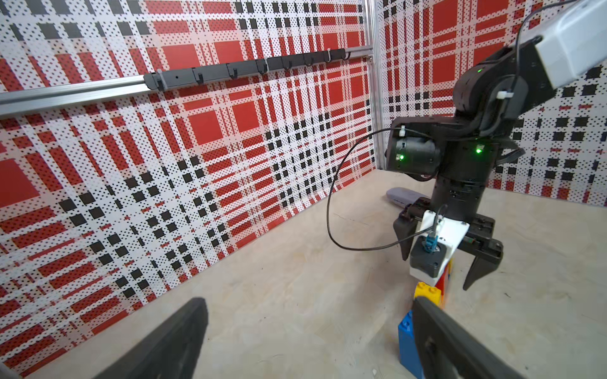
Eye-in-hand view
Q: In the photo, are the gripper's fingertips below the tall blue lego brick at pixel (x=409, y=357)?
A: Nope.
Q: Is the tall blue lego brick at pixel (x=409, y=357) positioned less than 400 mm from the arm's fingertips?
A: Yep.
